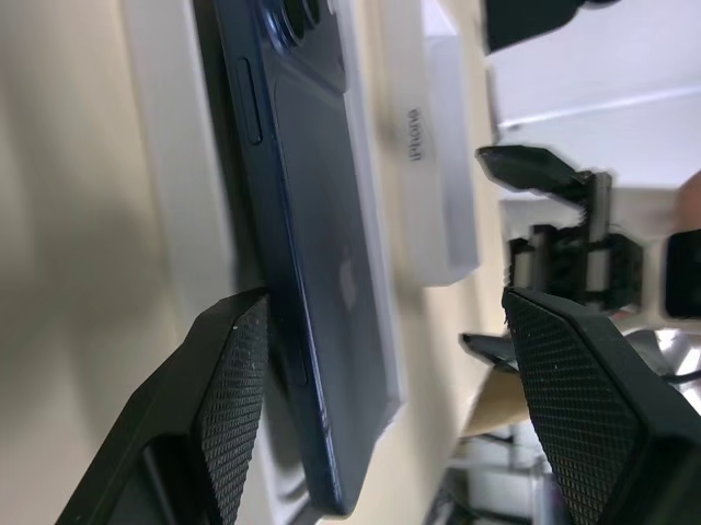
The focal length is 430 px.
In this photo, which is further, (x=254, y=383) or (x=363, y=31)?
(x=363, y=31)

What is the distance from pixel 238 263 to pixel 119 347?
0.032 m

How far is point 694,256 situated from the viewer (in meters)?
0.184

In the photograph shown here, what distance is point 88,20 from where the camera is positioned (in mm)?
90

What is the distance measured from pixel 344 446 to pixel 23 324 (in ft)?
0.261

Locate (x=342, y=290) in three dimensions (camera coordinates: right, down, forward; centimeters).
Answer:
(-0.2, 0.8, 12.9)

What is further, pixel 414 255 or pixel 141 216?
pixel 414 255

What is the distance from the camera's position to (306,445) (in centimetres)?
10.8

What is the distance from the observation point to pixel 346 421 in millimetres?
120

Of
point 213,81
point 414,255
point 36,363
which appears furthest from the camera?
point 414,255

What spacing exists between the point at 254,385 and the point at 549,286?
178 mm

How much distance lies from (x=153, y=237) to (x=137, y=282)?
11 millimetres

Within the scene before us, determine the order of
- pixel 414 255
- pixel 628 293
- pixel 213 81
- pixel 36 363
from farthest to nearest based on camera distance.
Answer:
pixel 414 255 → pixel 628 293 → pixel 213 81 → pixel 36 363

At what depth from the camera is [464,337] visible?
6.87 inches

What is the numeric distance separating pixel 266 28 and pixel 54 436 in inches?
3.85

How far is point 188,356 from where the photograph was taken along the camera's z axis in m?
0.071

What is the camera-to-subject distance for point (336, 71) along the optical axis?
0.518 ft

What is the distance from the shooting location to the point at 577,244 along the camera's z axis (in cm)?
21.3

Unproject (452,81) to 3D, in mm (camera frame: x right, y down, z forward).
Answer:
(75, -136, 316)

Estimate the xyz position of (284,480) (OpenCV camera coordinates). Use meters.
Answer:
(-0.018, 0.060, 0.118)

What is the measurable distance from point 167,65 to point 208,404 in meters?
0.078

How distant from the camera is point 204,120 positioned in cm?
9.8
